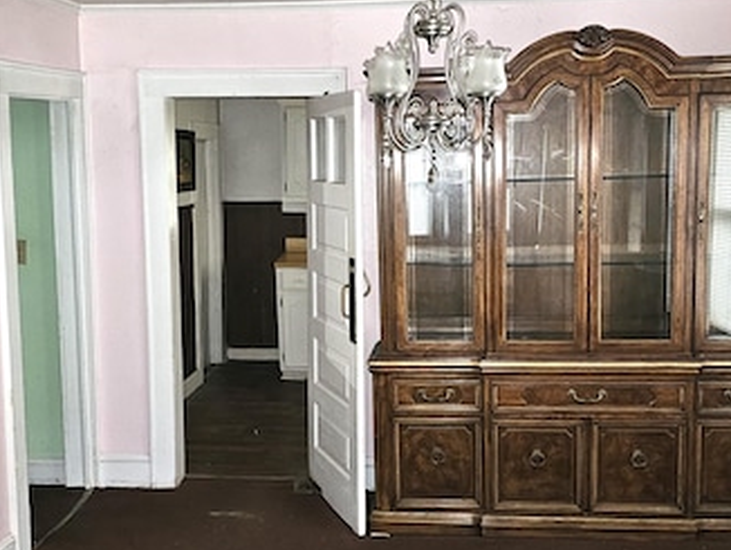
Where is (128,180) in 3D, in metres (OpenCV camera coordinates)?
(-1.22, -0.48, 5.03)

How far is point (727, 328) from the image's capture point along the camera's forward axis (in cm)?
445

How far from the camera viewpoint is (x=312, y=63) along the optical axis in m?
4.93

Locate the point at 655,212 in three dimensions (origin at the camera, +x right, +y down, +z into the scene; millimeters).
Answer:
(1328, -286, 4503)

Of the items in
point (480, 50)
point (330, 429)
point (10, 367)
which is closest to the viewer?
point (480, 50)

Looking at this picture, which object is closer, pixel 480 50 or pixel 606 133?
pixel 480 50

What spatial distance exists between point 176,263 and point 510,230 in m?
1.83

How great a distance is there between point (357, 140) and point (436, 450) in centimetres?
146

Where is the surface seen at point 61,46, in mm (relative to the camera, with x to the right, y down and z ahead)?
(-1459, -1096, 4701)

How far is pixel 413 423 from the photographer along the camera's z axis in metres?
4.51

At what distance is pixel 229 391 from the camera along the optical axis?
7060 mm

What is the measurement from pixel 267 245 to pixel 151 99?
2885 mm

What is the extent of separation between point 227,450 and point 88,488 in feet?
2.97

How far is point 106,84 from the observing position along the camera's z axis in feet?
16.4

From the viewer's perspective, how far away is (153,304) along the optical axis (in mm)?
5067

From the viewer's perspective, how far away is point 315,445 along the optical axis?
5.12m

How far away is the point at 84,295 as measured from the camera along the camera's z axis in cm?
500

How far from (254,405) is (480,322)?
8.68 feet

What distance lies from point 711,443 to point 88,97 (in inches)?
136

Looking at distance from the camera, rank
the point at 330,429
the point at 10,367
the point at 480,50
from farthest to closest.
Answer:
the point at 330,429 → the point at 10,367 → the point at 480,50

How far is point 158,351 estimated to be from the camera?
5.10 metres

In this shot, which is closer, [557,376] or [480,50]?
[480,50]

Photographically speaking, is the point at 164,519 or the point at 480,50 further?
the point at 164,519
